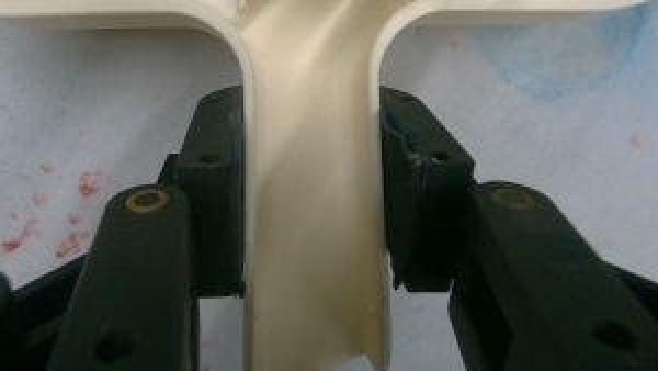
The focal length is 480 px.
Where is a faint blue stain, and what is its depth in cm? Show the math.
Position in the image: (553, 60)
Endpoints: (491, 67), (637, 48)
Apparent size = √((637 − 491)² + (67 − 48)²) = 147 px
Physical size ≈ 4.0 cm
Distance = focal length × physical size ÷ apparent size = 480 × 4.0 ÷ 147 = 13.1 cm
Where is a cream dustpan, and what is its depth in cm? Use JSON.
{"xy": [308, 40], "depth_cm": 10.2}
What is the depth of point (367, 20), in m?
0.10
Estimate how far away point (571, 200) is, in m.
0.13
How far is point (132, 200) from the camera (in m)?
0.07
